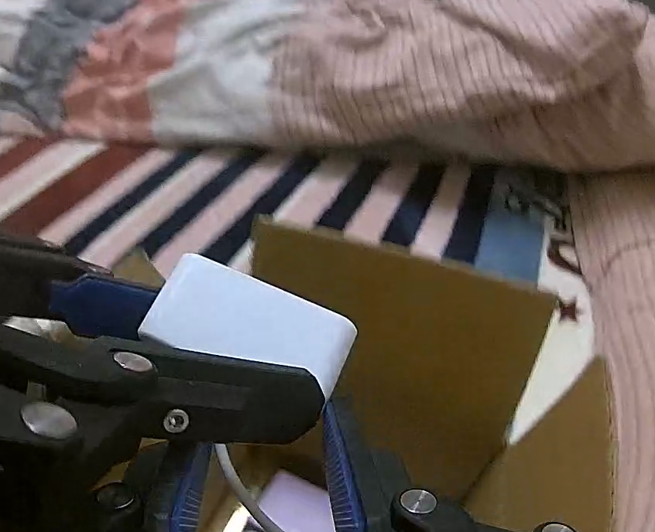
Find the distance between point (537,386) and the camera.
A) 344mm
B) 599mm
A)
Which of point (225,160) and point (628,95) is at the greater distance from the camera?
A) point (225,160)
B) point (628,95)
A)
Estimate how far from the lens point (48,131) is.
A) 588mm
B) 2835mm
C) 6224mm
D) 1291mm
A)
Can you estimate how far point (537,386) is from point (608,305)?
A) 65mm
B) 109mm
B)
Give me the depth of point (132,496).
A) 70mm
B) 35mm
A)
